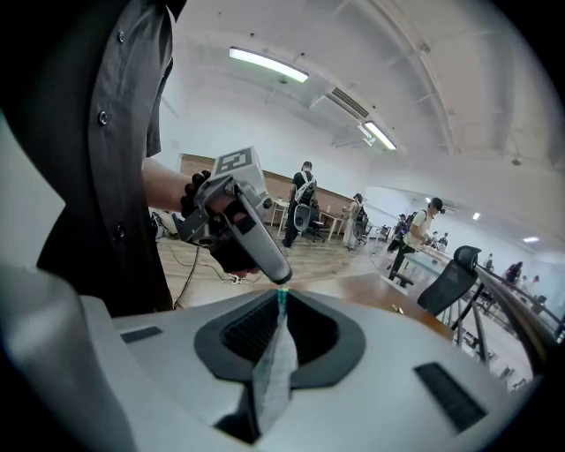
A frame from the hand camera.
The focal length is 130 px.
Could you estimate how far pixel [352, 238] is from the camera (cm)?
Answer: 340 cm
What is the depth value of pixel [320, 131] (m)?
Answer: 3.13 m
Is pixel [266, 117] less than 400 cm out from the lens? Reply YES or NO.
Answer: YES
